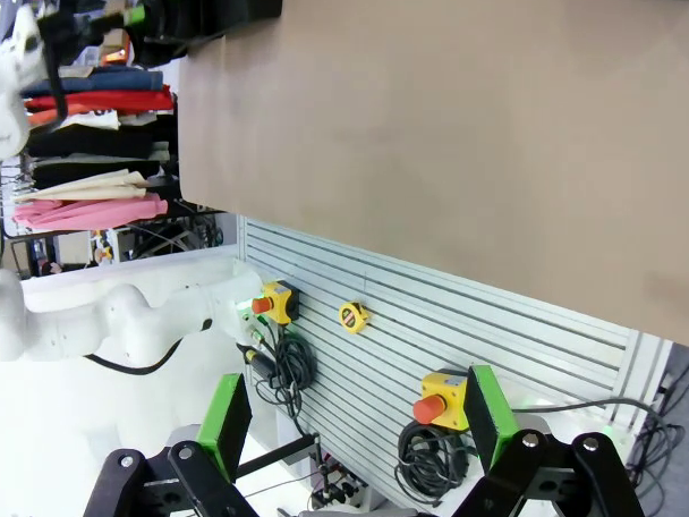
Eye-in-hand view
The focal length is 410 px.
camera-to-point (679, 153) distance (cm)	24.9
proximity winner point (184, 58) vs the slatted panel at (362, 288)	slatted panel at (362, 288)
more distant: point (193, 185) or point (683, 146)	point (193, 185)
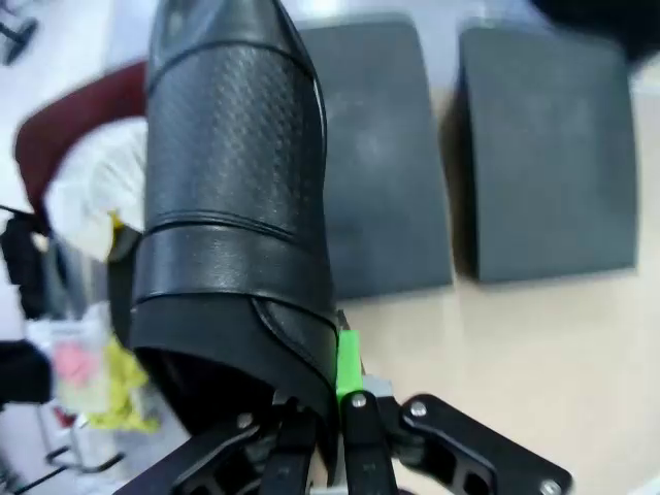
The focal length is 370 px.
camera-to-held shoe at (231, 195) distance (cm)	10.7
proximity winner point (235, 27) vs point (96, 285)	point (235, 27)
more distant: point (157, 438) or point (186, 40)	point (157, 438)
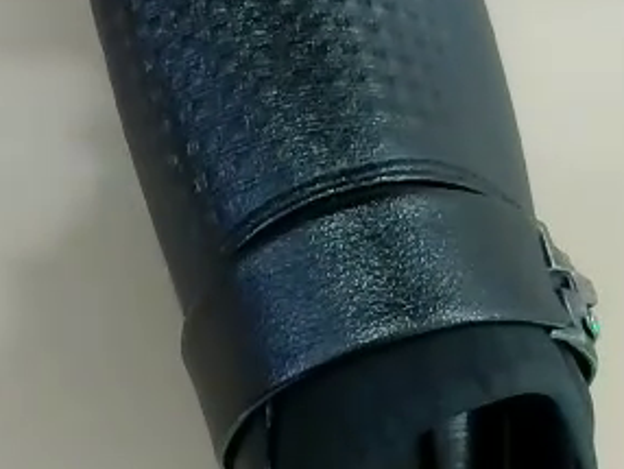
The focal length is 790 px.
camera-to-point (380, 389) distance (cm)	11.3
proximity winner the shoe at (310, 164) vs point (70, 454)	shoe at (310, 164)
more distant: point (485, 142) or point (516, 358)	point (485, 142)
